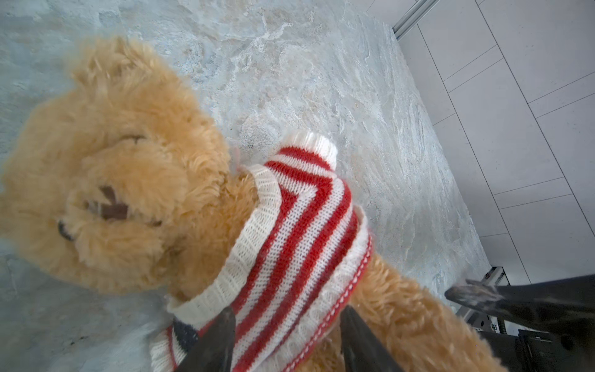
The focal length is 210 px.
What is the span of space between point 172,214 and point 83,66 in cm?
11.1

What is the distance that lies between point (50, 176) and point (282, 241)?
13.1cm

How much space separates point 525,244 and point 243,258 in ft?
2.422

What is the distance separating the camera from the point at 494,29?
519 mm

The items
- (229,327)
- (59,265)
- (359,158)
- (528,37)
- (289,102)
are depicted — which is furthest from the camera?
(528,37)

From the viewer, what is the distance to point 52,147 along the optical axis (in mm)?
115

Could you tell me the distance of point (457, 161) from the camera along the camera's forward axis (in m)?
0.601

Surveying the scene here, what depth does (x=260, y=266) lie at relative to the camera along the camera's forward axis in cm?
11.9

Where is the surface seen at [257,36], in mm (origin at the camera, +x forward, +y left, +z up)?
(312, 45, 227)

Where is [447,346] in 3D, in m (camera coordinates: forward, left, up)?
(0.107, -0.083, -0.072)

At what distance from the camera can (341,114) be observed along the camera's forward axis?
0.369 metres

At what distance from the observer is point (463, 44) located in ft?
1.859

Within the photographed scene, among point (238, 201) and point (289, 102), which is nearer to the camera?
point (238, 201)

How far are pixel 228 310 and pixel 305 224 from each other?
2.24 inches

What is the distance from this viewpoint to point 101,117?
4.74 inches

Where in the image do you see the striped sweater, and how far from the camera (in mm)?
(299, 219), 123 mm

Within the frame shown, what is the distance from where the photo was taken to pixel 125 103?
124 millimetres

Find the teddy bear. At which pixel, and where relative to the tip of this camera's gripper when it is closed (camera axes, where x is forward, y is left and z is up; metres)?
[129, 167], offset (0.014, 0.082, 0.065)

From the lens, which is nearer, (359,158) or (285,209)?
(285,209)
